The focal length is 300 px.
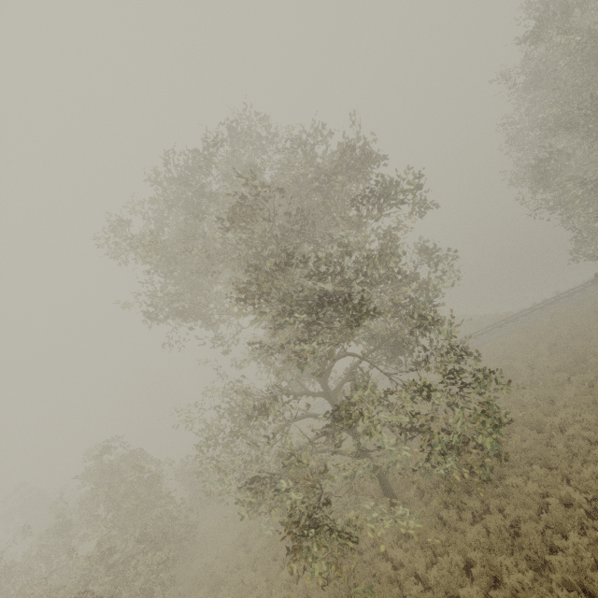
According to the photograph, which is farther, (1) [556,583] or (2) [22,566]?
(2) [22,566]

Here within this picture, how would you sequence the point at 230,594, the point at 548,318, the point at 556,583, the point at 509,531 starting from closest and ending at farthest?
the point at 556,583 < the point at 509,531 < the point at 230,594 < the point at 548,318

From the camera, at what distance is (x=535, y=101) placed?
53.9 feet

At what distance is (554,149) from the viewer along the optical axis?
18531 millimetres

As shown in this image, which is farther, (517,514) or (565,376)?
(565,376)

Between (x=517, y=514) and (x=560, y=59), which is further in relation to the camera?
(x=560, y=59)

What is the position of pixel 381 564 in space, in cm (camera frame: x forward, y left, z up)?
(963, -266, -856)

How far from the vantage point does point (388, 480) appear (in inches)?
496

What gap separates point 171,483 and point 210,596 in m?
24.1

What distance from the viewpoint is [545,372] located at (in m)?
16.2

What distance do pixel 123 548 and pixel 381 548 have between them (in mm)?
11255

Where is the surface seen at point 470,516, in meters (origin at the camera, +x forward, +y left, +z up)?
(10.10, -5.79, -7.34)

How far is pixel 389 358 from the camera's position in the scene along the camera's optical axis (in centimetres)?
1357

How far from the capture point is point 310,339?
7633 millimetres

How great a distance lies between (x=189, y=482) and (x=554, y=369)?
77.4 feet

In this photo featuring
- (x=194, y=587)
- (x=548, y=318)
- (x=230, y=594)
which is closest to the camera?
(x=230, y=594)

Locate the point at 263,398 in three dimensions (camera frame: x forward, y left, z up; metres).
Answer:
(13.14, 1.54, -4.37)

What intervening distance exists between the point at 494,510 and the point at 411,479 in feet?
10.1

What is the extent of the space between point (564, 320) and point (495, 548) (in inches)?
846

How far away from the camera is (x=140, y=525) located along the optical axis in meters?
14.9

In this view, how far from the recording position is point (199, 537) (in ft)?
58.4
